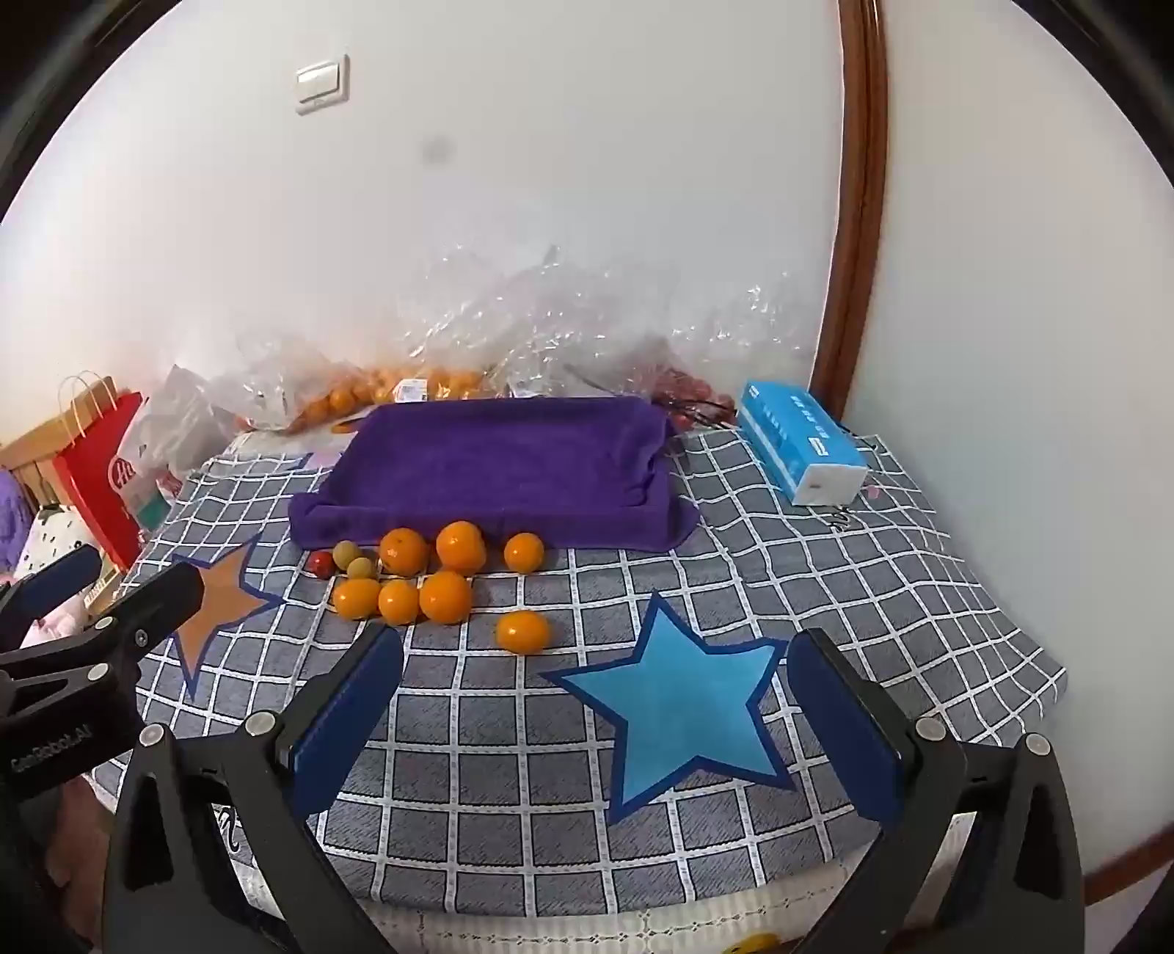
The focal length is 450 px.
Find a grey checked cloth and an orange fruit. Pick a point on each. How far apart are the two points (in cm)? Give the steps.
Grey checked cloth: at (470, 803), depth ≈ 21.4 cm
Orange fruit: at (446, 594), depth ≈ 31.0 cm
Gap across the image ≈ 11.4 cm
Depth gap = 31.0 − 21.4 = 9.6 cm
Straight-line distance = √(gap across the image² + depth gap²) = √(11.4² + 9.6²) = 14.9 cm
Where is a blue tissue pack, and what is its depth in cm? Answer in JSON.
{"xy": [808, 459], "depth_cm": 39.3}
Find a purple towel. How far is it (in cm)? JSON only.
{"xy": [577, 472], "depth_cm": 46.1}
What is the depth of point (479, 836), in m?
0.20
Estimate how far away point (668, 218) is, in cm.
54.5
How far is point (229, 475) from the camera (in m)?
0.45
